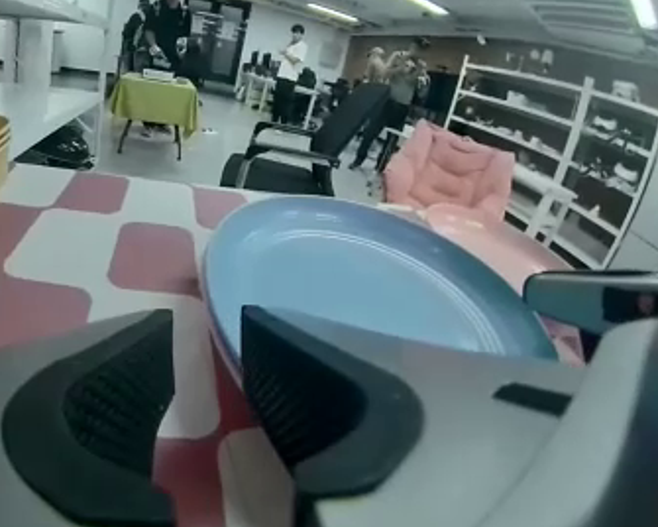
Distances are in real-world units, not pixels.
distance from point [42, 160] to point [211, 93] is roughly 4.5 m
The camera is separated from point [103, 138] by 1.9 m.
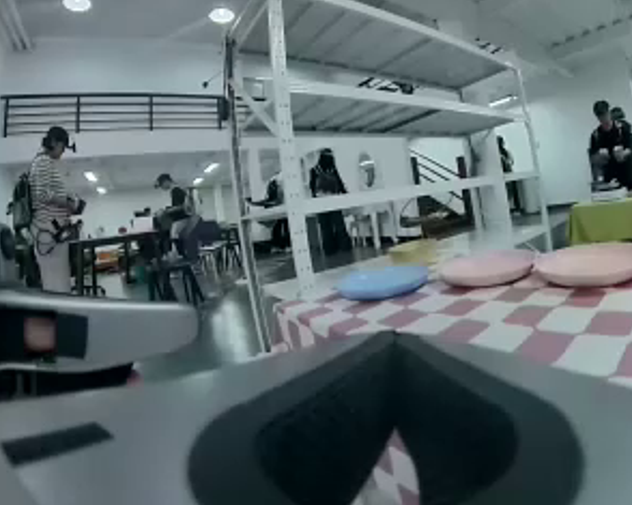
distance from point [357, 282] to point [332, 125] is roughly 1.1 m
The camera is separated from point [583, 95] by 3.7 m.
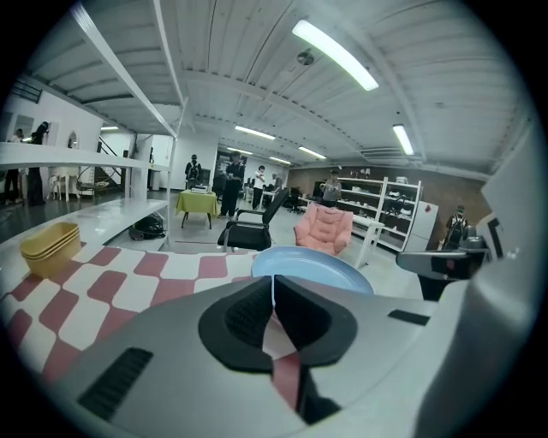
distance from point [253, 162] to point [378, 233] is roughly 5.2 m
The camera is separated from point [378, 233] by 1.9 m.
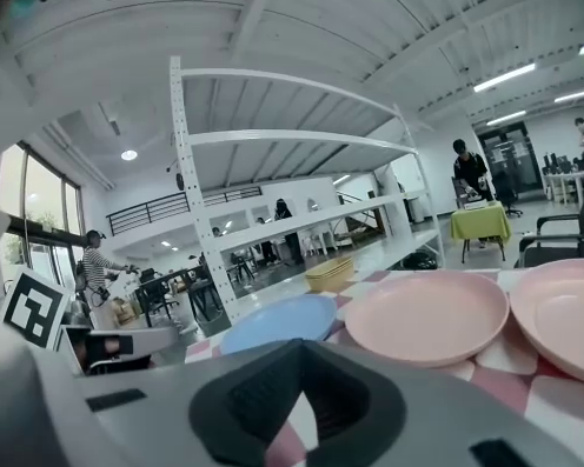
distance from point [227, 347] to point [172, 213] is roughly 6.6 m
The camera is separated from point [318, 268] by 0.6 m.
